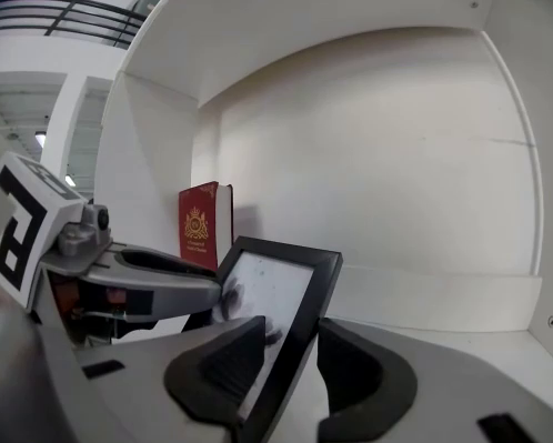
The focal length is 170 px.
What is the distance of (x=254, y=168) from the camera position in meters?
0.41

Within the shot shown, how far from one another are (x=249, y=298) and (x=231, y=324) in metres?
0.04

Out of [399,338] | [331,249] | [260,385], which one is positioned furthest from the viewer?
[331,249]

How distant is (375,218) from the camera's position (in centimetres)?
23.8

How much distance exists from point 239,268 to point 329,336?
0.09m

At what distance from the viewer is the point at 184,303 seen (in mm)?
108

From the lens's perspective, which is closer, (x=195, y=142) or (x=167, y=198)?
(x=167, y=198)

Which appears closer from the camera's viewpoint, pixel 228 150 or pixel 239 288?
pixel 239 288

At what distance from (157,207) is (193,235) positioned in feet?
0.38

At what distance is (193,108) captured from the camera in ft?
1.36

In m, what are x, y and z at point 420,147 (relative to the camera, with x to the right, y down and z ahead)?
(0.213, -0.119, 0.193)

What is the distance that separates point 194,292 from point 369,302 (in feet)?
0.70

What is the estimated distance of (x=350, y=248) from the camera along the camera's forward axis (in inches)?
10.31

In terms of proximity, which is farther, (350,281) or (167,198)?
(167,198)

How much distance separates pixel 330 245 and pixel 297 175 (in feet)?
0.50

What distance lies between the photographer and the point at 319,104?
0.981ft

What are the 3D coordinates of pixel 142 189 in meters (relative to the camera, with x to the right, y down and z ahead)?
(-0.293, -0.075, 0.321)

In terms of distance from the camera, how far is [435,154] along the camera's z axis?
179mm

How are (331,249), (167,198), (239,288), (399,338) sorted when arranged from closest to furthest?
1. (399,338)
2. (239,288)
3. (331,249)
4. (167,198)

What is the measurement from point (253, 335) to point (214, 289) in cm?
5.5

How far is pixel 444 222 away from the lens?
6.79 inches

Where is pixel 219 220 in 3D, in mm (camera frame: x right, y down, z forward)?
(-105, -3, 304)

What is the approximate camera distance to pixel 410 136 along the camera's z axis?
0.662 feet
